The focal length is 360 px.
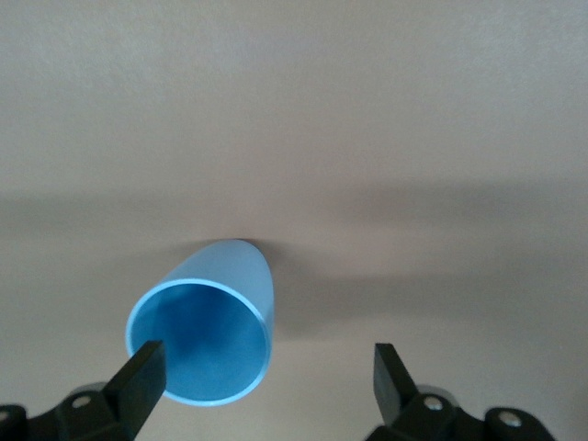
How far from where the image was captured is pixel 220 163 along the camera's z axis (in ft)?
0.882

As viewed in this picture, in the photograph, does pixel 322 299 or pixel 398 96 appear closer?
pixel 398 96

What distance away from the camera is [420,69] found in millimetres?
248

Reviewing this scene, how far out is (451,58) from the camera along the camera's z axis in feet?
0.807

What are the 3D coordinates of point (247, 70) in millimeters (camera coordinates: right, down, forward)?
(-34, -107, 251)

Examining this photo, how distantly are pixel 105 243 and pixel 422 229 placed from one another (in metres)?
0.255

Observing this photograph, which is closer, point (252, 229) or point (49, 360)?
point (252, 229)

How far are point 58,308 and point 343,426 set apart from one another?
27.9 centimetres

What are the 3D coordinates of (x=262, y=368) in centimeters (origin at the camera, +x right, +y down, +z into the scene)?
(-1.8, 7.9, 19.1)

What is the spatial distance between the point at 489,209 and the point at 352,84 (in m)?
0.142

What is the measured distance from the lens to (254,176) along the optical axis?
27.1 centimetres

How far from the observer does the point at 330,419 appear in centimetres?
33.2

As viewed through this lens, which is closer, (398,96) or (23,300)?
(398,96)

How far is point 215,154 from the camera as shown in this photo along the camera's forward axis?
0.267 metres

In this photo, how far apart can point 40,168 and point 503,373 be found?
1.392ft

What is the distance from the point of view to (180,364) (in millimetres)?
216

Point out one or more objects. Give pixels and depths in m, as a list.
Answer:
- cup (204, 326): 0.253 m

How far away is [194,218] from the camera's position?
0.922 feet
